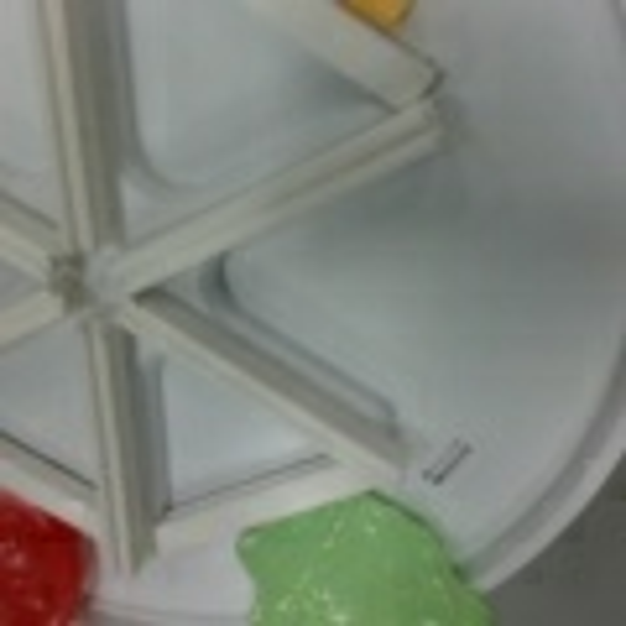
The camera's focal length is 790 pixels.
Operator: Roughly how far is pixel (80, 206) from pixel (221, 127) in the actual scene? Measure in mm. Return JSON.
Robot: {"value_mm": 37}
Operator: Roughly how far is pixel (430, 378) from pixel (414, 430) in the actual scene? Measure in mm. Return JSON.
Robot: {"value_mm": 17}
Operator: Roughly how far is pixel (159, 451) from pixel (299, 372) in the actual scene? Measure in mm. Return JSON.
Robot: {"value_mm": 55}
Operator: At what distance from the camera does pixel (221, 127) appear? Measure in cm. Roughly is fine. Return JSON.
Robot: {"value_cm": 18}
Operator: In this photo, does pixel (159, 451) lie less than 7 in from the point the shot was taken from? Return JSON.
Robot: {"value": false}
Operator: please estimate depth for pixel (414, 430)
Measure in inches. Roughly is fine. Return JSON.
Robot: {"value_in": 8}
